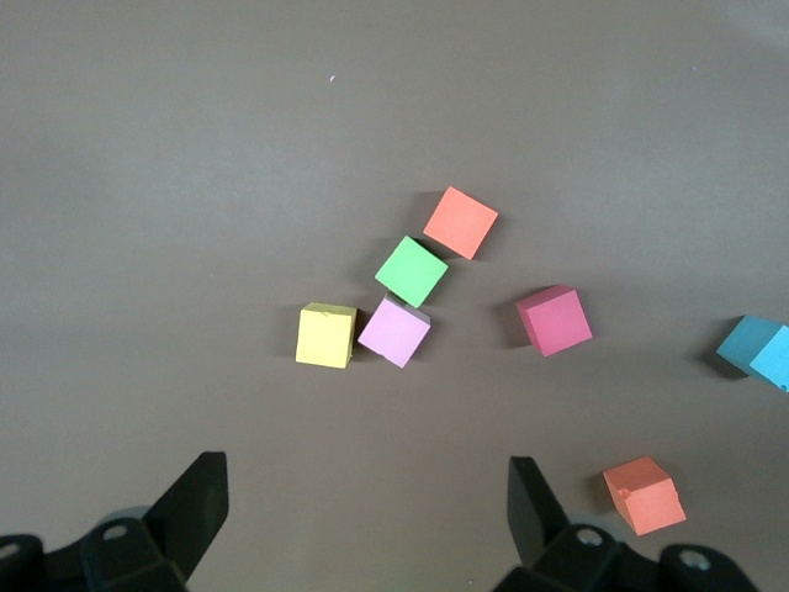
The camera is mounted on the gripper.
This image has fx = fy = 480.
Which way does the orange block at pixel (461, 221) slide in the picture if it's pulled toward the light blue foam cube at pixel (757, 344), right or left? Right
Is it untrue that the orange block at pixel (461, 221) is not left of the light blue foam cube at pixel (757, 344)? Yes
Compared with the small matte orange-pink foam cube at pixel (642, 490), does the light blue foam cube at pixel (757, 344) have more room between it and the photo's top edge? No
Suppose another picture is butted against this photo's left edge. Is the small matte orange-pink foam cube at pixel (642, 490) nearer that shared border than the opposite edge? No
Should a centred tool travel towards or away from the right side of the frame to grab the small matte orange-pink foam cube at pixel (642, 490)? Towards
